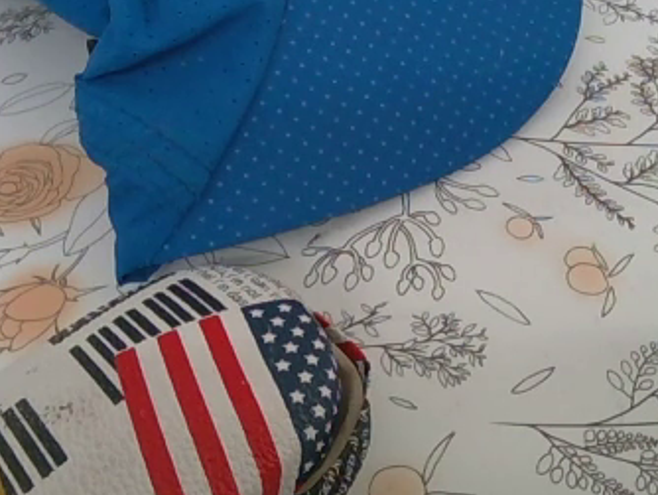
Measured against the flag-printed pouch, the blue cap seen at 329,4 falls to the right in the image.
the depth move for the flag-printed pouch to reach the blue cap seen at 329,4, relative to the camera, is farther
Sliding the flag-printed pouch over to the blue cap seen at 329,4 would move it in the image in this vertical direction: up.
